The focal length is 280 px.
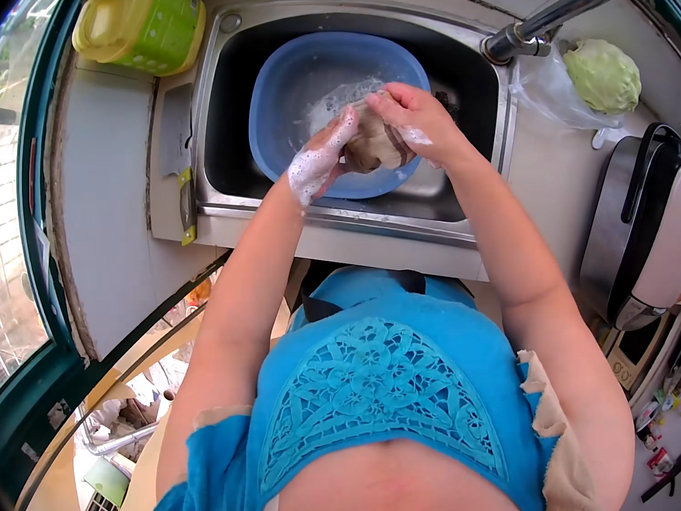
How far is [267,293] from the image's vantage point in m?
0.312

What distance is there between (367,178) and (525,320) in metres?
0.375

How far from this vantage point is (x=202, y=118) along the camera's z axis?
0.382 metres

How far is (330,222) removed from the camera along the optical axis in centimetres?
42.0

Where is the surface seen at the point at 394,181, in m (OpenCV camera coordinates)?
(0.095, -0.132, 0.480)

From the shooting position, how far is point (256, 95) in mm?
430

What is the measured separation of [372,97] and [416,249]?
0.769 ft

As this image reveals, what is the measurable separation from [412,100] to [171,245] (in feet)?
1.801

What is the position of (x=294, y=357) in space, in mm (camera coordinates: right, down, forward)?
(-41, 89, 230)

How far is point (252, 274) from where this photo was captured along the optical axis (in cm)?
30.0

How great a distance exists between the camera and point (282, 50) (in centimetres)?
39.2

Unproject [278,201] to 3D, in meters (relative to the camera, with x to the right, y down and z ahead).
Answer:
(-0.071, -0.062, 0.308)

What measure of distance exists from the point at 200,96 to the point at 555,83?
55.8cm

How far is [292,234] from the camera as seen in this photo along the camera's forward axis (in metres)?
0.331

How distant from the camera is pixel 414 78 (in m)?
0.423

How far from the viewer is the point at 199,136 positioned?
39.1cm
